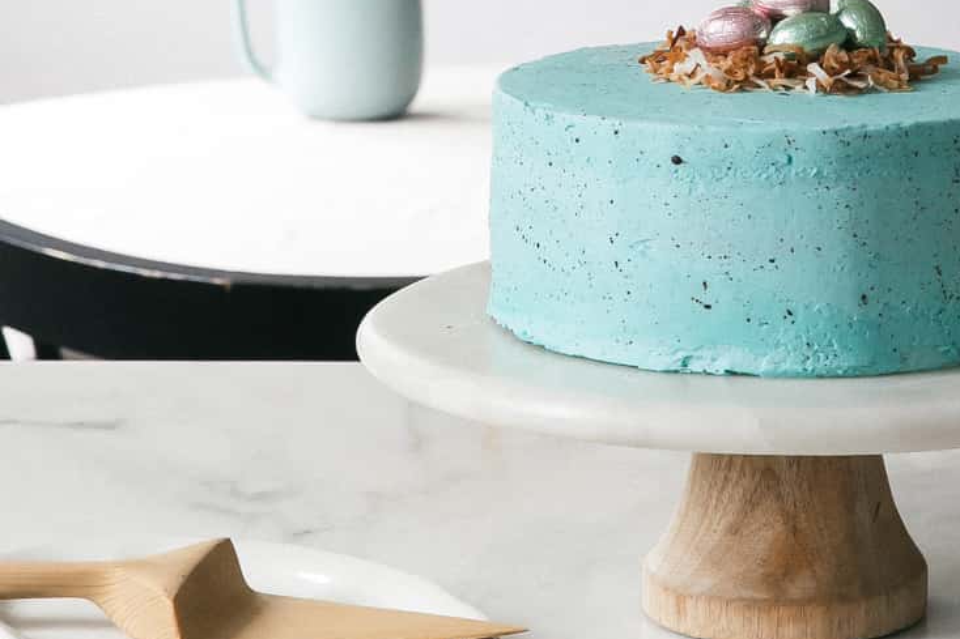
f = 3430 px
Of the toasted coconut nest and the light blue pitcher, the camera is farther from the light blue pitcher.
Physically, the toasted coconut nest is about 10.5 centimeters in length.
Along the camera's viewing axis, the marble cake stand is 109.4 centimeters out.
